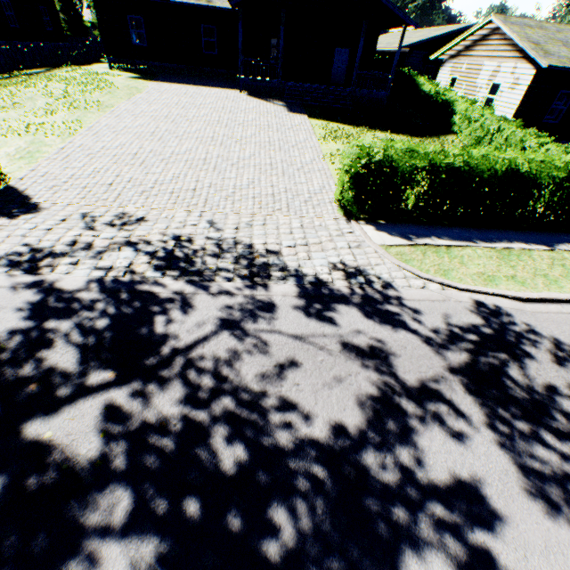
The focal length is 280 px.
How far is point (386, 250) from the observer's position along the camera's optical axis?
7.26 meters

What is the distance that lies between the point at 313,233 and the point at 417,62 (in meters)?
30.0

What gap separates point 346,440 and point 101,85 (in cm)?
2139

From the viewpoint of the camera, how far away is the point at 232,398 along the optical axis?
3928 mm

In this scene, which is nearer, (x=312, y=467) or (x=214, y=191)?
(x=312, y=467)

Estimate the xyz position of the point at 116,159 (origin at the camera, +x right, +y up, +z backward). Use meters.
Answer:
(-5.95, 4.41, -10.05)

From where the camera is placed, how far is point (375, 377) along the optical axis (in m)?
4.41

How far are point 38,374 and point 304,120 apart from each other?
650 inches

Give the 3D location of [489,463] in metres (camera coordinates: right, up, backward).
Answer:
(2.57, -2.25, -3.59)

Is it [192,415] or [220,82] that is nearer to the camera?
[192,415]

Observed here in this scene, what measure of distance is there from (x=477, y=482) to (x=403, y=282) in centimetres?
384

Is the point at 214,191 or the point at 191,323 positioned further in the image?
the point at 214,191

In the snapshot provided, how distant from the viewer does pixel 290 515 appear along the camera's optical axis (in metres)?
3.00

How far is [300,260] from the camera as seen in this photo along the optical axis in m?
6.66

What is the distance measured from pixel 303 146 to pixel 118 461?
13.0 metres

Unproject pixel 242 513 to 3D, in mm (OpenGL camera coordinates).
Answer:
(-442, -2386, -2977)

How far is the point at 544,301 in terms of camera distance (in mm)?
6375

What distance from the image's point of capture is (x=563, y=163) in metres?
8.70

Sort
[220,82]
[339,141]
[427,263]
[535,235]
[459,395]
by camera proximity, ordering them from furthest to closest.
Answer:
1. [220,82]
2. [339,141]
3. [535,235]
4. [427,263]
5. [459,395]

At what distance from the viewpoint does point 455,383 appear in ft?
14.6

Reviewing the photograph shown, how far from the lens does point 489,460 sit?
142 inches

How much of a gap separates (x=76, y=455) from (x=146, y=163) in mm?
9609

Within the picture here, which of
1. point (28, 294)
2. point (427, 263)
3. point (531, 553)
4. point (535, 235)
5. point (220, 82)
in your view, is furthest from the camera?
point (220, 82)
